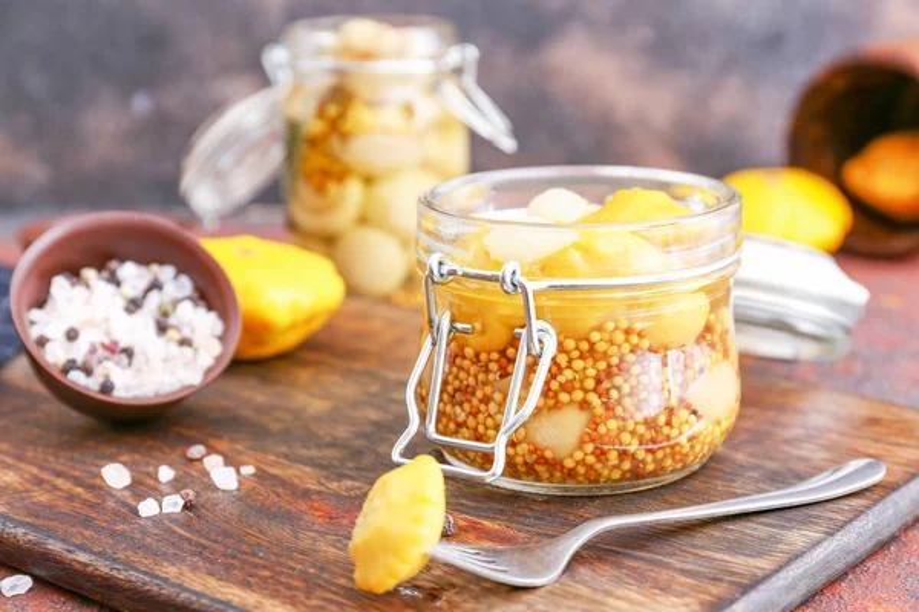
camera depth of the metal fork: 48.1 cm.
depth of the spot at pixel column 751, row 462: 54.8 cm.
the brown ceramic bowl near column 95, row 253 or the clear glass jar near column 587, row 323 in front: The clear glass jar.
spatial distance the metal fork near column 565, row 545 to the clear glass jar near column 587, row 323: 6.3 cm.
the spot at pixel column 389, row 505/the yellow pattypan squash near column 277, row 292 farther from lens: The yellow pattypan squash near column 277, row 292.
range the brown ceramic bowl near column 95, row 253 to the yellow pattypan squash near column 277, row 292: 6.6 cm.
